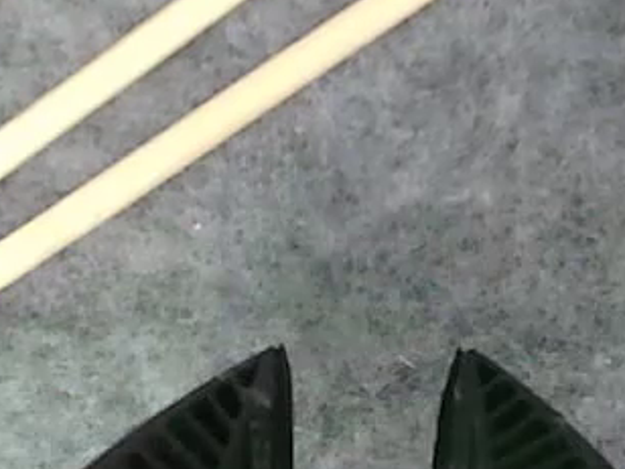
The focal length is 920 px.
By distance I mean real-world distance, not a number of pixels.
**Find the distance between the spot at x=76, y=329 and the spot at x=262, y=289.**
~28 millimetres

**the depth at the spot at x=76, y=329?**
~137 millimetres

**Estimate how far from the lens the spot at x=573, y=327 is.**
~140 millimetres

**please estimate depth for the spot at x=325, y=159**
~135 millimetres

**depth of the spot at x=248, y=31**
~132 millimetres

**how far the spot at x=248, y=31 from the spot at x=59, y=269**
~44 millimetres

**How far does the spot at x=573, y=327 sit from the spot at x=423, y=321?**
~23 millimetres

